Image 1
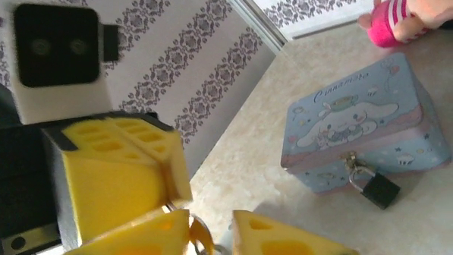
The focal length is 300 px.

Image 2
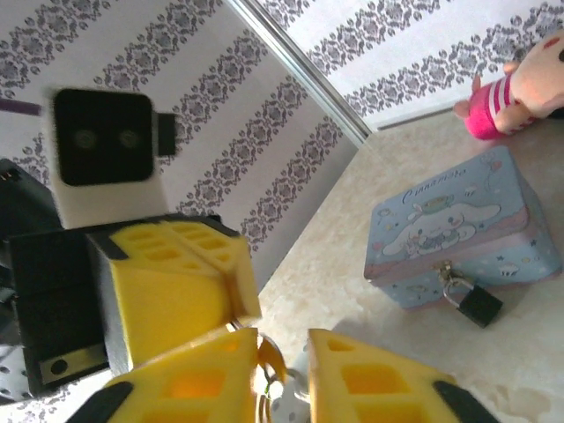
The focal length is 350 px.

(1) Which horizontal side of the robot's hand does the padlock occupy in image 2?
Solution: right
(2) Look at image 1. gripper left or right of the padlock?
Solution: left
